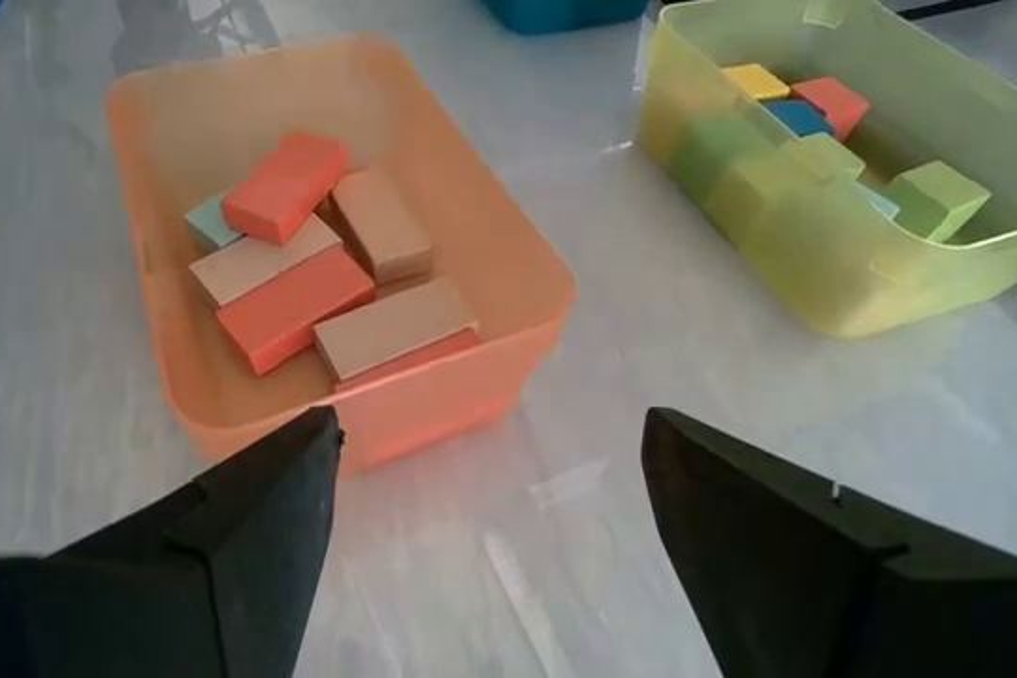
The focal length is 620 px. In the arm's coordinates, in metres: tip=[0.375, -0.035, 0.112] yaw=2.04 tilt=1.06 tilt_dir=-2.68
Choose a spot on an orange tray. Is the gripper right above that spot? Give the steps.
Orange tray: at (168, 358)
Spot straight below the gripper: (457, 623)
Error right in the picture ≈ -0.084 m
Error up in the picture ≈ 0.051 m
Picture right, in the arm's axes = (cos(yaw), sin(yaw)) = (cos(2.04), sin(2.04)) = (-0.452, 0.892)
Picture up, in the arm's axes = (-sin(yaw), cos(yaw)) = (-0.892, -0.452)
Move = error right × picture right + error up × picture up = -0.084 × (-0.452, 0.892) + 0.051 × (-0.892, -0.452) = (-0.008, -0.098) m
Goal = tip + move = (0.375, -0.035) + (-0.008, -0.098) = (0.367, -0.133) m
Distance to move = √((-0.008)² + (-0.098)²) = 0.098 m
Lined up (within 0.02 m)? 0.098 ≥ 0.02, so no
